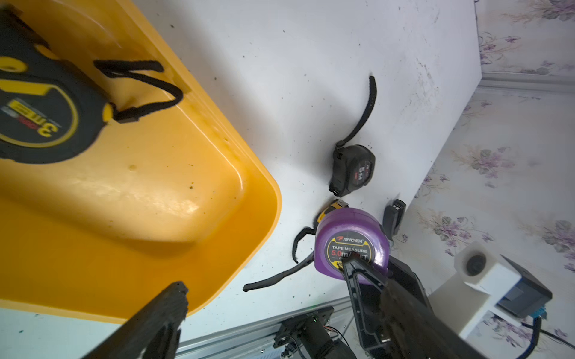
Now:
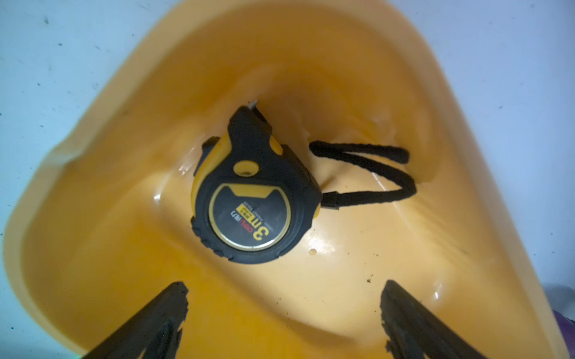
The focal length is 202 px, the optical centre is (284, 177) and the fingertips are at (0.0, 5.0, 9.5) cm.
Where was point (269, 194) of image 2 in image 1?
[46, 92]
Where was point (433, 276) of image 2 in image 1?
[236, 176]
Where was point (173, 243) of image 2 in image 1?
out of view
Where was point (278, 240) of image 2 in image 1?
[70, 137]
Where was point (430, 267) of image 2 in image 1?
[232, 170]
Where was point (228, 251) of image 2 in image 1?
[11, 149]
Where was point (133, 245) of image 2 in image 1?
out of view
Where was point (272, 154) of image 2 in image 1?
[38, 55]
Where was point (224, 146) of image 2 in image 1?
out of view
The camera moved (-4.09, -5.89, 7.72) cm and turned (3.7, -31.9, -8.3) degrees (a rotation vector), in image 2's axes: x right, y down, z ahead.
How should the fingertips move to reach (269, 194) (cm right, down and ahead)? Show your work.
In image 1: (46, 92)
Lens distortion: small, but non-square pixels can throw off triangulation
Estimated depth ≈ 9.7 cm
Right of the camera = (x - centre x) · depth / focal length = (269 - 284) · 9.7 / 202 = -0.7 cm
Down from the camera = (y - centre y) · depth / focal length = (194 - 177) · 9.7 / 202 = 0.8 cm
Offset = (right, down, depth) - fingertips = (-0.7, 0.8, 9.7) - (0.0, 5.0, 9.5) = (-0.7, -4.2, 0.2) cm
Between the fingers? no
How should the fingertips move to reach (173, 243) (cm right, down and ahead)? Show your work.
In image 1: out of view, so can't triangulate
Estimated depth ≈ 13.9 cm
Right of the camera ≈ -7.6 cm
Down from the camera ≈ 4.3 cm
Offset = (right, down, depth) - fingertips = (-7.6, 4.3, 13.9) - (0.0, 5.0, 9.5) = (-7.6, -0.7, 4.4) cm
Between the fingers? no
